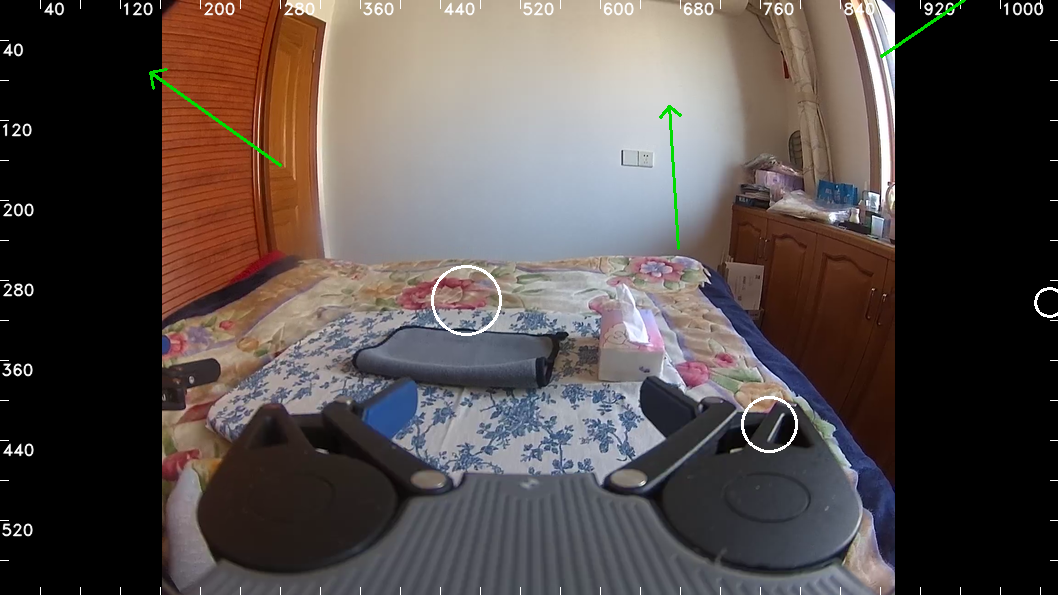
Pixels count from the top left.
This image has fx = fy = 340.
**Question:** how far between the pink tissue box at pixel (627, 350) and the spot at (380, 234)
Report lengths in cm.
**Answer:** 184 centimetres

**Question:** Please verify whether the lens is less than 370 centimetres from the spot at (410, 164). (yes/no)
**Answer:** yes

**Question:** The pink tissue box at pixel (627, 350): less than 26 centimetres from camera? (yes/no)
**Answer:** no

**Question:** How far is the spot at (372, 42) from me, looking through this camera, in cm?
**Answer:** 146 centimetres

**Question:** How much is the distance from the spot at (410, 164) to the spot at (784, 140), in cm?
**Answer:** 220 centimetres

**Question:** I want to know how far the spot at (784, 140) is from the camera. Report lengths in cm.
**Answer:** 141 centimetres

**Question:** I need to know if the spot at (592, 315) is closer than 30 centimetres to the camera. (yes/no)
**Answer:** no

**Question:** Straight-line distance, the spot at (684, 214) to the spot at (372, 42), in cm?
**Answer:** 212 centimetres

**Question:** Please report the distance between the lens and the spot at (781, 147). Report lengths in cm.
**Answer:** 143 centimetres

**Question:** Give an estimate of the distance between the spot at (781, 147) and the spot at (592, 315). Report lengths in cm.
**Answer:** 177 centimetres

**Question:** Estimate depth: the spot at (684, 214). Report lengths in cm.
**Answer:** 167 centimetres

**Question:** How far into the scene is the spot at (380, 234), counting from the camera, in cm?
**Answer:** 188 centimetres

